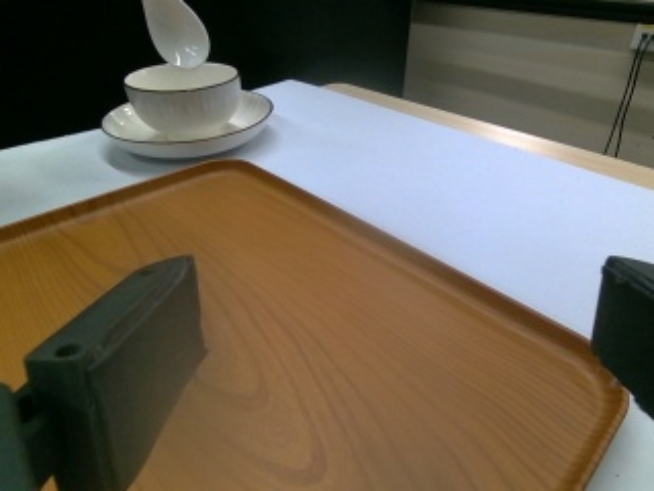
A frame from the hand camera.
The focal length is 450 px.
In the actual world, the plate at 184,146 is how far from the white bowl at 180,93? Round it.
Answer: 2 in
In the actual world, the point at 434,179 is how far from the point at 417,76? Round it.
Answer: 55 in
In the actual world, the point at 379,213 is how far from the point at 652,314? Round it.
Answer: 11 in
In the actual world, the point at 438,179 is how far from the point at 489,385? Round it.
Answer: 9 in
